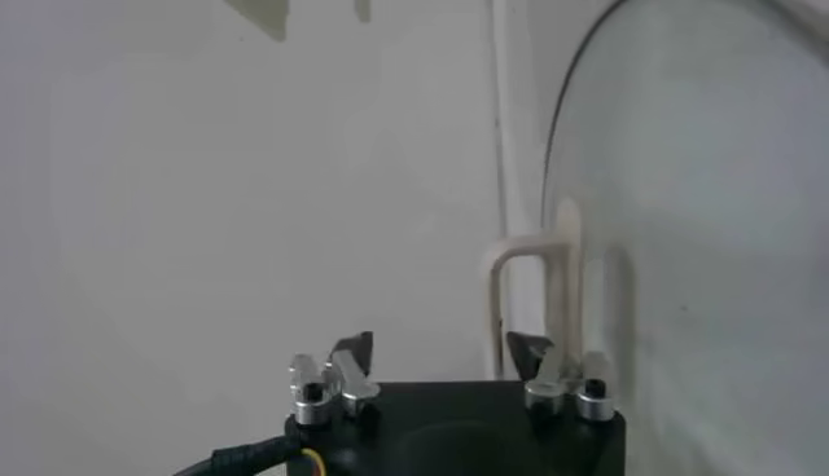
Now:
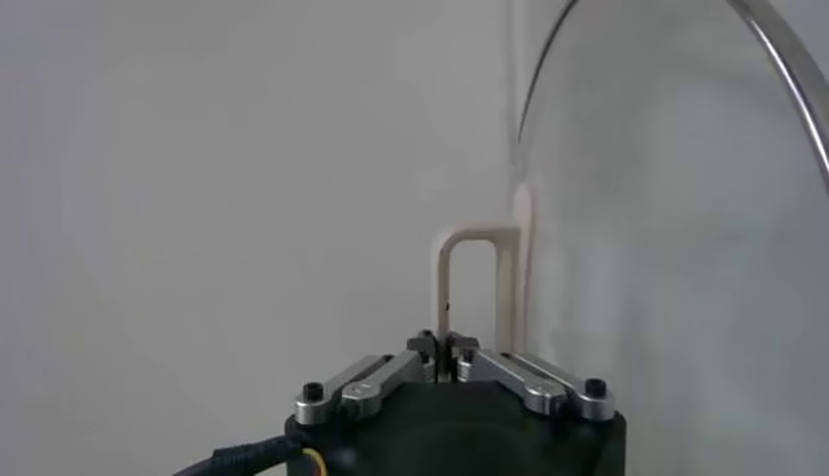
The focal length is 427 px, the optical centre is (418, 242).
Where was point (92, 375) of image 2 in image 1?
[93, 411]
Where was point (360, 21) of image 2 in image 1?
[360, 62]
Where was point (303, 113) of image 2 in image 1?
[305, 151]
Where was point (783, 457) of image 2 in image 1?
out of view
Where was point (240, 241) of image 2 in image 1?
[242, 276]
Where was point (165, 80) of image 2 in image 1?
[171, 121]
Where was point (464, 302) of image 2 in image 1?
[464, 336]
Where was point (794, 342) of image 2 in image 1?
[774, 419]
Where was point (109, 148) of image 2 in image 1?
[115, 186]
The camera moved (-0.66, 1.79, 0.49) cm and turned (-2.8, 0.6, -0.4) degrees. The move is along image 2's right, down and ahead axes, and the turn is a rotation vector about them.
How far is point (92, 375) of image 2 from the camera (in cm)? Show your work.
Match in image 1: (93, 411)
Lens distortion: small
Corrected for the turn = (93, 411) rotated by (2.8, -0.6, 0.4) degrees = (91, 386)
Shift in y = 386 - 375 = 11 px
Pixels from centre = 386 - 242 = 144 px
Depth = (focal length * move down - pixels from centre * move ahead) / shift = (427 * 1.79 - 144 * 0.49) / 11 = (764.33 - 70.56) / 11 = 693.77 / 11 = 63.1 cm
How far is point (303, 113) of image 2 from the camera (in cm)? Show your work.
Match in image 1: (305, 151)
Lens distortion: small
Corrected for the turn = (305, 151) rotated by (2.8, -0.6, 0.4) degrees = (300, 128)
Shift in y = 128 - 113 = 15 px
Pixels from centre = 128 - 242 = -114 px
Depth = (focal length * move down - pixels from centre * move ahead) / shift = (427 * 1.79 - (-114) * 0.49) / 15 = (764.33 - (-55.86)) / 15 = 820.19 / 15 = 54.7 cm
